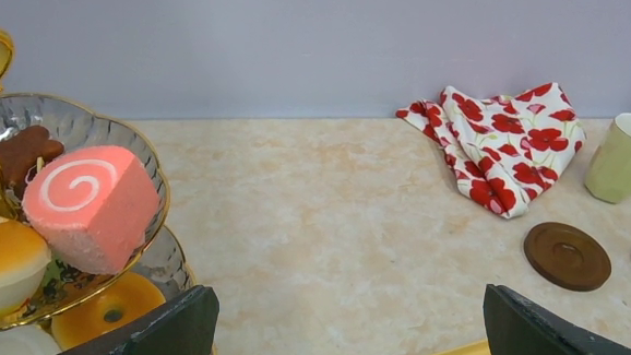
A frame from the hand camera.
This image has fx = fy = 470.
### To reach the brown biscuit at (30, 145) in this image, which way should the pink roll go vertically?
up

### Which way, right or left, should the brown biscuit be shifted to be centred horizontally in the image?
right

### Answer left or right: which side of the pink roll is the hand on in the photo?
right

